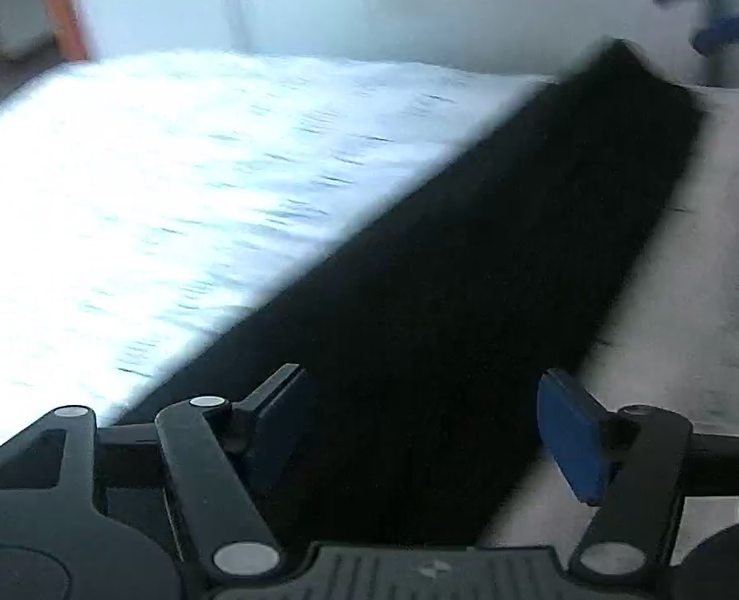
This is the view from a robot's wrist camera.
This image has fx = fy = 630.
Give the pixel coordinates of a white patterned sheet. -> (105, 215)
Checking: how far is the surface at (95, 202) from the surface at (129, 191)? Round it. Don't use digits. -> three centimetres
what's the real distance the surface at (276, 186) to the surface at (23, 120)
Round it. Don't use digits. -> forty-five centimetres
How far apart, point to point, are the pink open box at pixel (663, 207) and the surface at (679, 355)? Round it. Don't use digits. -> pink open box not visible
